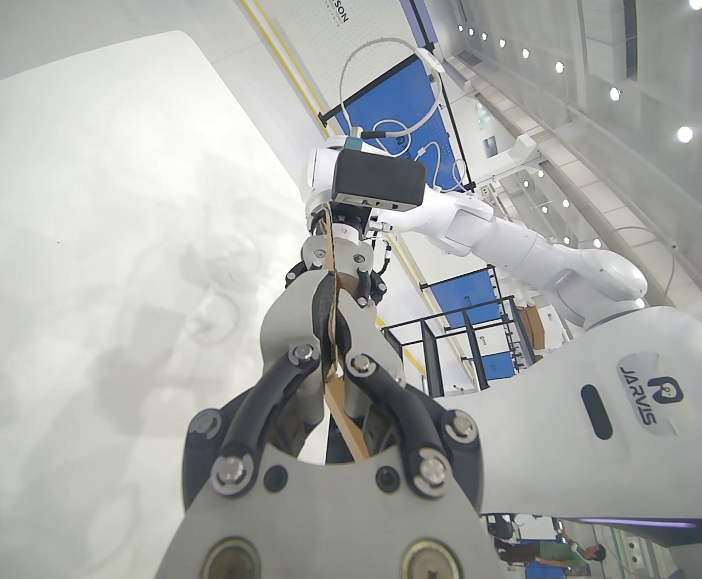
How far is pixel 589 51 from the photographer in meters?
2.933

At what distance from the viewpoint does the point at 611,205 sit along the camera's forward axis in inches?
138.82

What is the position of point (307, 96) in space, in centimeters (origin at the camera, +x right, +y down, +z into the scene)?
(-28.0, -193.8, 251.3)

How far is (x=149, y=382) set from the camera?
0.829 ft

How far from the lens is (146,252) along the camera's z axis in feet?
0.927

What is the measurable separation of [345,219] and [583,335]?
1.345ft

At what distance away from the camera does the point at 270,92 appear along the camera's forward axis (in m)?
1.968

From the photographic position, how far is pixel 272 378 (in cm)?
8.2

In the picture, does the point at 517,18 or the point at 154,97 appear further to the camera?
the point at 517,18

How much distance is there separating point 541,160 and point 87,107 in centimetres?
628.0

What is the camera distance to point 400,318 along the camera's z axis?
2934 mm

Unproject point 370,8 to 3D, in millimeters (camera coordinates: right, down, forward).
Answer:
(281, -2319, 1974)

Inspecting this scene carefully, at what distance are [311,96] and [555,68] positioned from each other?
13.202 feet

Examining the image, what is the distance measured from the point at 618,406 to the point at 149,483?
0.517m

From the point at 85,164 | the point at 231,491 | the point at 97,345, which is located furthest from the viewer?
the point at 85,164

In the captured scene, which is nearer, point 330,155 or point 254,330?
point 330,155

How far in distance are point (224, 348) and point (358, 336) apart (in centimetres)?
29.0

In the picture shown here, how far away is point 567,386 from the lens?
36.0 centimetres

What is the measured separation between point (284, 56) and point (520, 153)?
448.8 cm

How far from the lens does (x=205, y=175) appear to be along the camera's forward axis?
38.7 centimetres

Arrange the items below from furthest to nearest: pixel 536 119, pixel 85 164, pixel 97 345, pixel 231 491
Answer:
1. pixel 536 119
2. pixel 85 164
3. pixel 97 345
4. pixel 231 491

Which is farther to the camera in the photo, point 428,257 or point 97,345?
point 428,257

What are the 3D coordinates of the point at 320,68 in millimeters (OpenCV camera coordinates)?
(-149, -2109, 2369)
